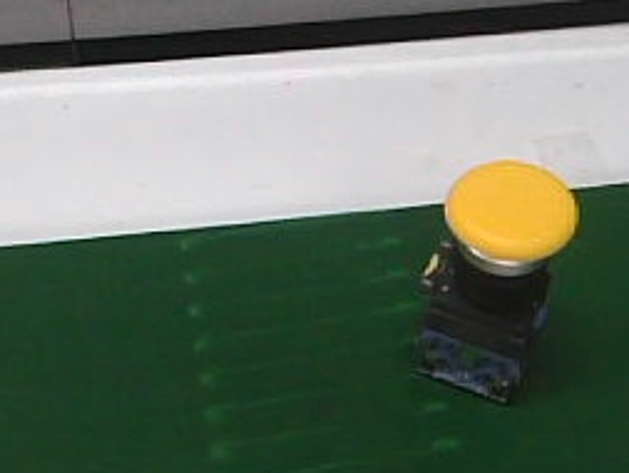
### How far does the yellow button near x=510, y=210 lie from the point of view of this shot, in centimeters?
35.5 centimeters.

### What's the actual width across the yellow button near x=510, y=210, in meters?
0.038 meters.

